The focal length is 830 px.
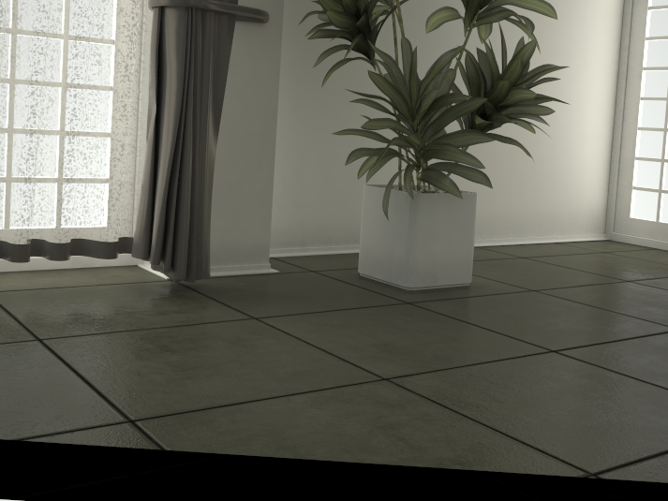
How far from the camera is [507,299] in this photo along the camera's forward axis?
2.95 m

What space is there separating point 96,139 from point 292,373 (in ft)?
3.90

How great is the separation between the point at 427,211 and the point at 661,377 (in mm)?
1098

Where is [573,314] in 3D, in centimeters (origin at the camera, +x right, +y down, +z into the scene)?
(80, 21, 278)

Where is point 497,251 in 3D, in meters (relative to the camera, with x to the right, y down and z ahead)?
(0.81, 0.00, 4.10)

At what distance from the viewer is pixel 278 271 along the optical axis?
319 cm

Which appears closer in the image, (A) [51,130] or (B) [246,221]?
(A) [51,130]

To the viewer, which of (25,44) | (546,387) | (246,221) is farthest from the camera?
(246,221)

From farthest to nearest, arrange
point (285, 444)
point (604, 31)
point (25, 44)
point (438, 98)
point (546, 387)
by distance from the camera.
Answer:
point (604, 31)
point (438, 98)
point (25, 44)
point (546, 387)
point (285, 444)

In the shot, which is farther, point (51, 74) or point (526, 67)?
point (526, 67)

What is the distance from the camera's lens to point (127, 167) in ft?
9.16

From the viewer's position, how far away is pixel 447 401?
183 centimetres

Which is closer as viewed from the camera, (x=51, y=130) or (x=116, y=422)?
(x=116, y=422)

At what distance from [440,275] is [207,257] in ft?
2.82

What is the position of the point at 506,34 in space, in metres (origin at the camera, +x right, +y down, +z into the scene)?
(0.88, -1.10, 4.14)

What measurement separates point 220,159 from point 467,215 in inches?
37.1

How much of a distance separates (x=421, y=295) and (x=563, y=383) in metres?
0.97

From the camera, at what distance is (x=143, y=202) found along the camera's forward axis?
2.61 meters

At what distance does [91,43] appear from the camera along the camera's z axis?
2639 mm

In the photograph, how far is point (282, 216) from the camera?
3.55 meters

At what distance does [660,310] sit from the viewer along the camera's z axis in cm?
292

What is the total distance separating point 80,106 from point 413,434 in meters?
1.57

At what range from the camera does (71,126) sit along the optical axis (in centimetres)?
257
